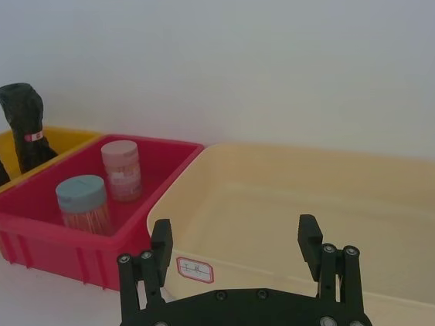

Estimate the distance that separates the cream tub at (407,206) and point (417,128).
Looks like 0.108 m.
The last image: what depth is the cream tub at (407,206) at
Estimated at 0.406 m.
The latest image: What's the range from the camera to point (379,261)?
Point (379,261) sits about 0.341 m away.
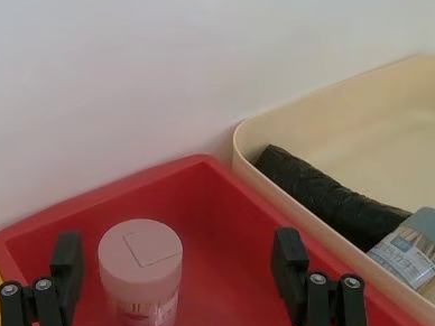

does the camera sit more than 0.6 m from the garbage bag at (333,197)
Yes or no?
no
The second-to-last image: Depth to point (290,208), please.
I'd say 0.442 m.
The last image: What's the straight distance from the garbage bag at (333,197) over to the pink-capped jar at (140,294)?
It's about 0.188 m.
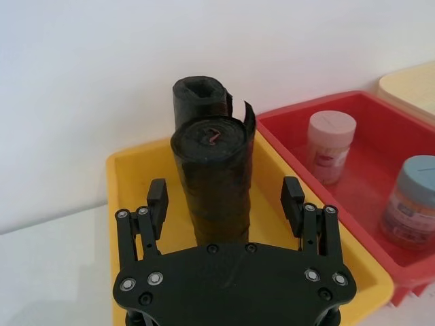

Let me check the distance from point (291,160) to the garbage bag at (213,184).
About 0.154 m apart.
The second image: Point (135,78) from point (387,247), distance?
0.201 m
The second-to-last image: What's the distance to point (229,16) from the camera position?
The depth is 0.335 m.
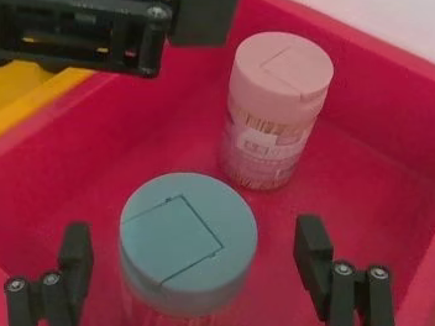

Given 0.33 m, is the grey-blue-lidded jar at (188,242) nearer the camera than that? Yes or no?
yes
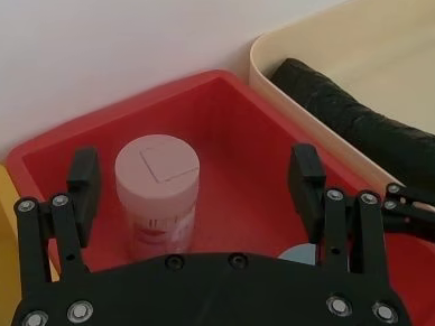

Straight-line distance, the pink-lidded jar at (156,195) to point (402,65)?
Around 0.409 m.
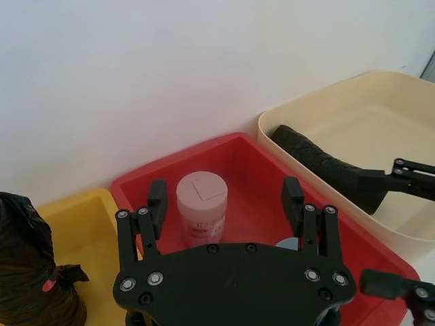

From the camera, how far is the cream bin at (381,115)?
I'd estimate 0.547 m.
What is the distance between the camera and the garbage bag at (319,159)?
0.349 m, roughly.
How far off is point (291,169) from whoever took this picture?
Looks like 0.309 m.
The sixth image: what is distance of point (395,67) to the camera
0.603 m from the camera.
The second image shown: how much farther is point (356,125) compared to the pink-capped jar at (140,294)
My estimate is 0.296 m.
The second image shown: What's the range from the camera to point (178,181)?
The camera is 0.346 m from point (178,181).
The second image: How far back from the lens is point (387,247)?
Around 0.299 m.
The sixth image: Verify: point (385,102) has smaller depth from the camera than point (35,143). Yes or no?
no
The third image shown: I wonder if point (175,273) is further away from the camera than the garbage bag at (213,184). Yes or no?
no
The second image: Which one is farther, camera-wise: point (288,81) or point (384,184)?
It's point (384,184).
